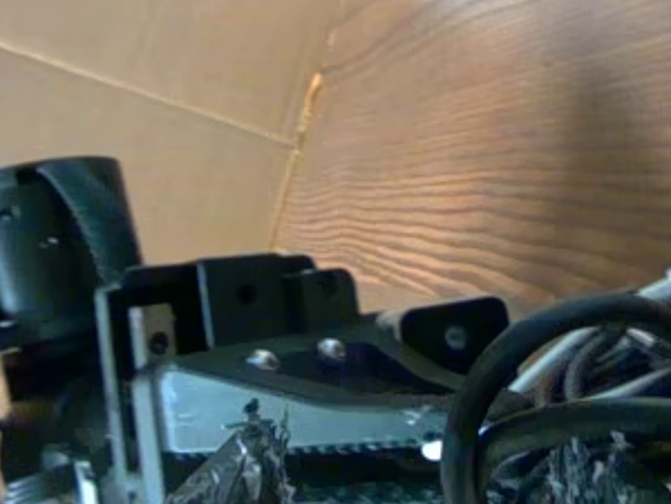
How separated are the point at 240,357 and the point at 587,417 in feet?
0.308

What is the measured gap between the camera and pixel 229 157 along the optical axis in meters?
0.780

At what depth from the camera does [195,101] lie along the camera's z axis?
0.763 m

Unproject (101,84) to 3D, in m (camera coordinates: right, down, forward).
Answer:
(-0.227, -0.166, 0.731)

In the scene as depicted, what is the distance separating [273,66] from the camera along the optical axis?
788 millimetres

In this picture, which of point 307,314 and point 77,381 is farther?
point 77,381

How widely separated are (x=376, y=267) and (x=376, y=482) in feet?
1.299

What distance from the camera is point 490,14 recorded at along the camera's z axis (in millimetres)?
478

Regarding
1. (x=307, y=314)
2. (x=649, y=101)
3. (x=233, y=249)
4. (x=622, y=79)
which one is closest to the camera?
(x=307, y=314)

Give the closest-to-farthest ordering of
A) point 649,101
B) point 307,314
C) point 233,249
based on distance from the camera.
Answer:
point 307,314 < point 649,101 < point 233,249

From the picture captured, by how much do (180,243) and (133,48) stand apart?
20.1cm

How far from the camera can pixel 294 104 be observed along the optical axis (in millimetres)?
799

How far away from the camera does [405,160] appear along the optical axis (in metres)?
0.543

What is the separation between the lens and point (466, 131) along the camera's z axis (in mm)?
469

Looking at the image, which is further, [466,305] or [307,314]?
[466,305]

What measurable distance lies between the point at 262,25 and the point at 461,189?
41.5cm

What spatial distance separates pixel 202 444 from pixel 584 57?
0.990 ft

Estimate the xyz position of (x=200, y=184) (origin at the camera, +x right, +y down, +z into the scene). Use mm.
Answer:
(-138, -71, 772)

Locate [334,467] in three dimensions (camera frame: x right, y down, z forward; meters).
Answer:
(0.000, 0.043, 0.148)

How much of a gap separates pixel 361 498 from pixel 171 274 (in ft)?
0.268

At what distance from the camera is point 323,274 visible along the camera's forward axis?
0.690 ft

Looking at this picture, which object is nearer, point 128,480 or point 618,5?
point 128,480

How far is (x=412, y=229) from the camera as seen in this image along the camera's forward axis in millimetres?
505
